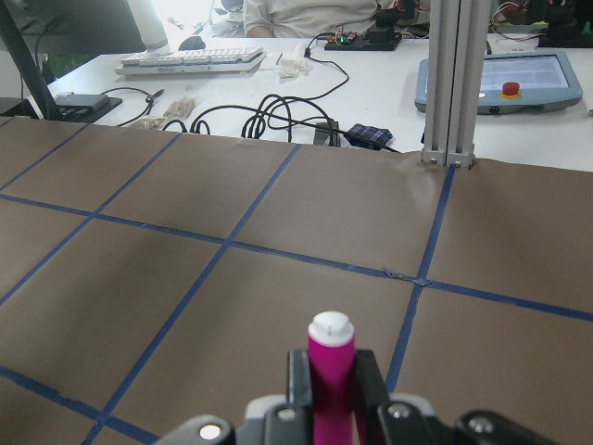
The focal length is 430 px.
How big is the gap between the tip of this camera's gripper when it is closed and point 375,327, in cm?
28.6

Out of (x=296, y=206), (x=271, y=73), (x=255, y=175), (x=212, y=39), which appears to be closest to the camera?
(x=296, y=206)

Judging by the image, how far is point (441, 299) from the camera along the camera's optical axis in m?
0.447

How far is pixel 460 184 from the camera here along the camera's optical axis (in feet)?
1.892

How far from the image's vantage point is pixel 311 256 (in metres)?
0.521

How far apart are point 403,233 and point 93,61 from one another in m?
1.300

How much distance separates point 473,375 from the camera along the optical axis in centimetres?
38.2

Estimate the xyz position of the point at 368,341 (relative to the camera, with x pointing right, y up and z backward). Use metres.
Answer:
(0.069, -0.117, -0.423)

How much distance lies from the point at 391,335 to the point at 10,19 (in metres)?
0.994

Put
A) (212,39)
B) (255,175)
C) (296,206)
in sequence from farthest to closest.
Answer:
1. (212,39)
2. (255,175)
3. (296,206)

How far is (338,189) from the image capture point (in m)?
0.608

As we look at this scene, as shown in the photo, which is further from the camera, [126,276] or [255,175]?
[255,175]

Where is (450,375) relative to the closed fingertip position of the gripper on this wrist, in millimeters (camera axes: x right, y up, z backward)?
(125, -79, -226)

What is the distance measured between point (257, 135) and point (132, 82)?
0.587 m

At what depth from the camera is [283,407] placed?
0.115 m

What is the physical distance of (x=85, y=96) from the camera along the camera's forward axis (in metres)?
1.133

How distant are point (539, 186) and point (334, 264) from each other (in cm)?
28.6

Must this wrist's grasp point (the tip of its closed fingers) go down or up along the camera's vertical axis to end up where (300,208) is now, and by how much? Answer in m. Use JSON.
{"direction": "up", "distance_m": 0.077}

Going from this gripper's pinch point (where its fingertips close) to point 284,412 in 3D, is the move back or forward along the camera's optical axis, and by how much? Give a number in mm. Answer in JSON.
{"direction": "back", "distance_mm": 47}

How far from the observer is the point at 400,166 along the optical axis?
2.055ft

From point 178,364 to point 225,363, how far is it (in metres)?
0.050

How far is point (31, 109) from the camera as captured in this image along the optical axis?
3.489 ft

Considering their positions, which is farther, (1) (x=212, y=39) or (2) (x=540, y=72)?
(1) (x=212, y=39)

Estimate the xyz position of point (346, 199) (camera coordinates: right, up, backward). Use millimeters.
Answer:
(65, 31, -590)

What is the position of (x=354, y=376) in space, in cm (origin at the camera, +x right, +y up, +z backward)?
(1.9, -5.2, -14.6)

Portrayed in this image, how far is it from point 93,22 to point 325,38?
0.613 metres
